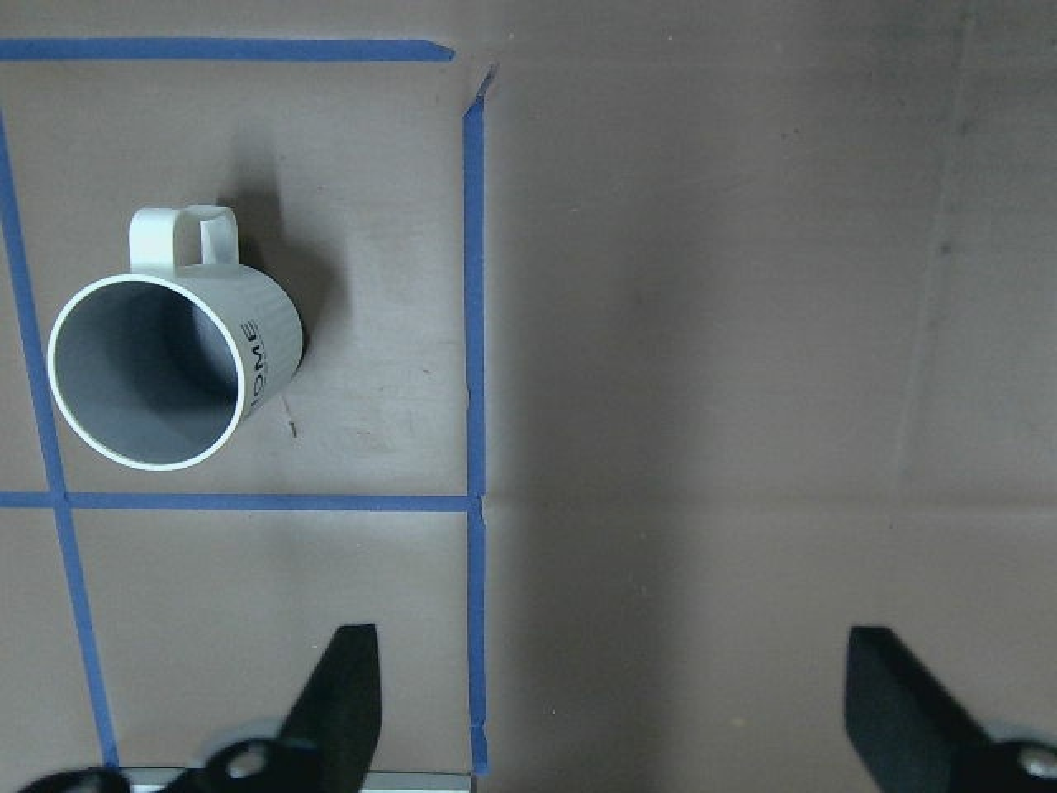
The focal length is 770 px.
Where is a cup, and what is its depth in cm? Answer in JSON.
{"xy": [167, 351], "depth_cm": 40.4}
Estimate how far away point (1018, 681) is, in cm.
48.1
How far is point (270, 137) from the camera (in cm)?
38.5
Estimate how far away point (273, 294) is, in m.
0.390
